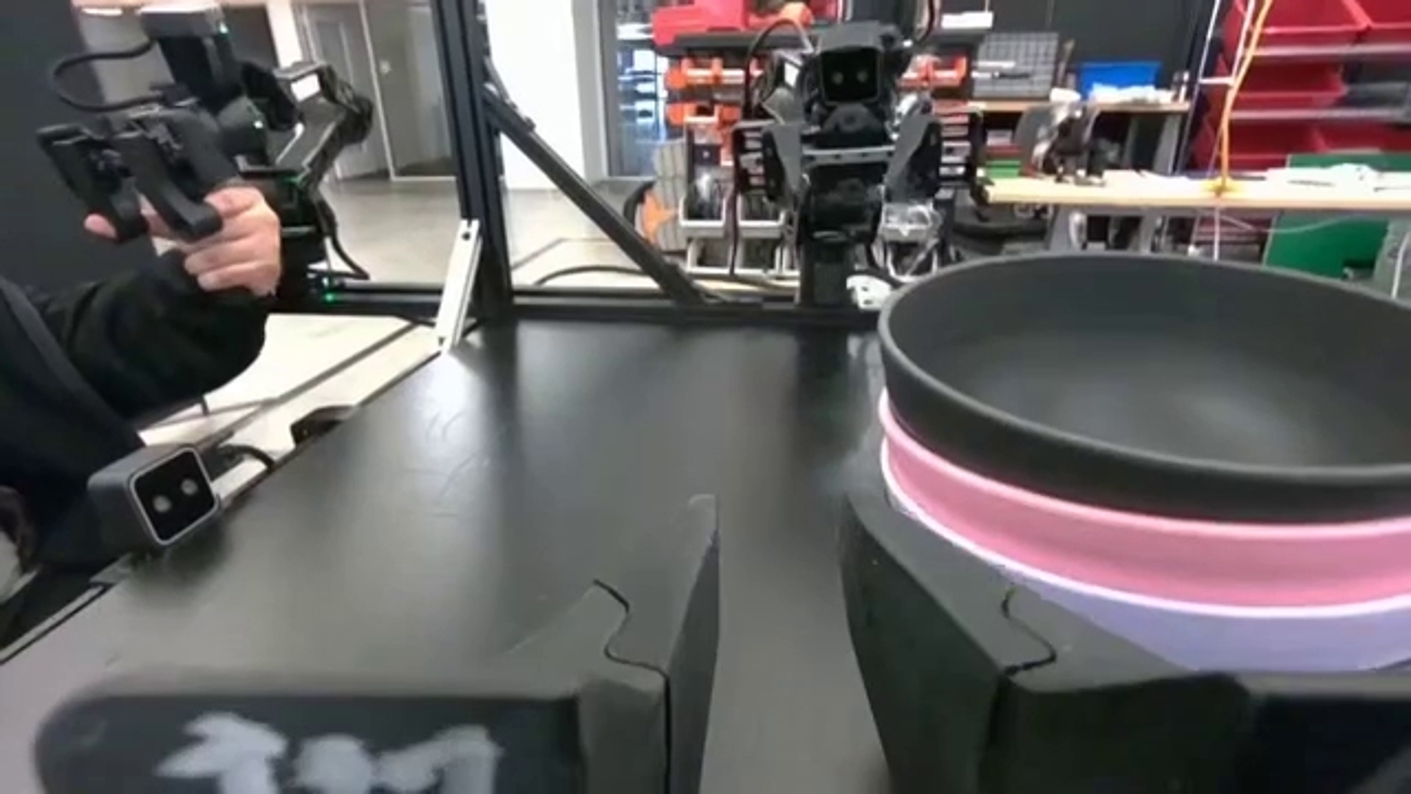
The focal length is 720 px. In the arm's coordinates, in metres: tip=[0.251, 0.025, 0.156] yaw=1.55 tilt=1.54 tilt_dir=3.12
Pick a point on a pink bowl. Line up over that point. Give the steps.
Pink bowl: pixel (1149, 554)
Where the gripper would land: below the picture
Offset right in the picture ≈ 0.082 m
Offset up in the picture ≈ 0.034 m
Picture right, in the arm's axes = (cos(yaw), sin(yaw)) = (cos(1.55), sin(1.55)) = (0.021, 1.000)
Picture up, in the arm's axes = (-sin(yaw), cos(yaw)) = (-1.000, 0.021)
Move = offset right × picture right + offset up × picture up = 0.082 × (0.021, 1.000) + 0.034 × (-1.000, 0.021) = (-0.032, 0.083) m
Target = tip + move = (0.251, 0.025) + (-0.032, 0.083) = (0.219, 0.108) m
Distance to move = √((-0.032)² + 0.083²) = 0.089 m
Lined up already (within 0.02 m)? 0.089 ≥ 0.02, so no
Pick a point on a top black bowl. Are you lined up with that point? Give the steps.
Top black bowl: pixel (1173, 387)
Where the gripper would land: below the picture
Offset right in the picture ≈ 0.143 m
Offset up in the picture ≈ 0.125 m
Picture right, in the arm's axes = (cos(yaw), sin(yaw)) = (cos(1.55), sin(1.55)) = (0.021, 1.000)
Picture up, in the arm's axes = (-sin(yaw), cos(yaw)) = (-1.000, 0.021)
Move = offset right × picture right + offset up × picture up = 0.143 × (0.021, 1.000) + 0.125 × (-1.000, 0.021) = (-0.122, 0.146) m
Target = tip + move = (0.251, 0.025) + (-0.122, 0.146) = (0.129, 0.171) m
Distance to move = √((-0.122)² + 0.146²) = 0.190 m
Lined up (within 0.02 m)? 0.190 ≥ 0.02, so no
